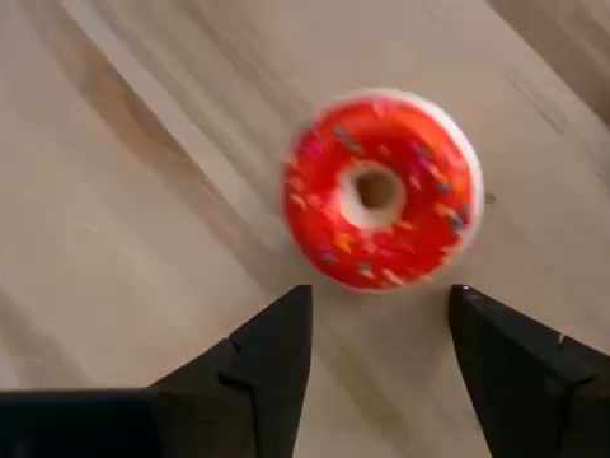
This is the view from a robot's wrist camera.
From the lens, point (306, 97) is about 4.4 inches away.
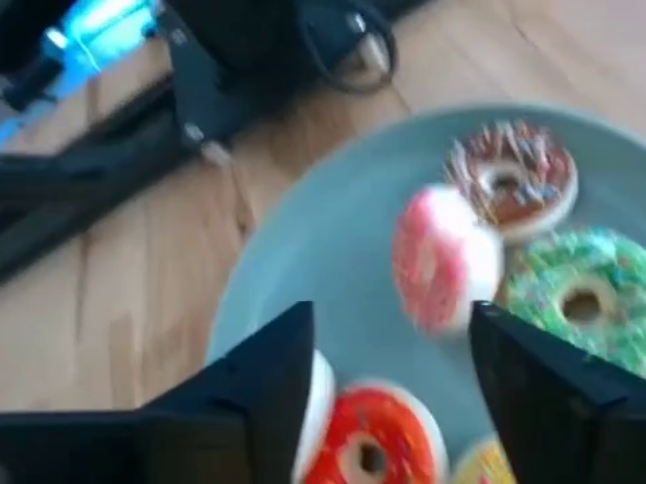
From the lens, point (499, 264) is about 5.6 inches away.
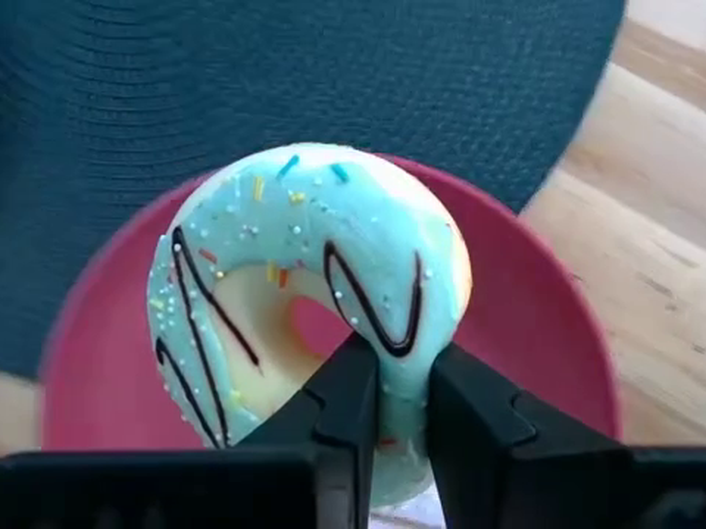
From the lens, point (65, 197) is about 7.2 inches away.
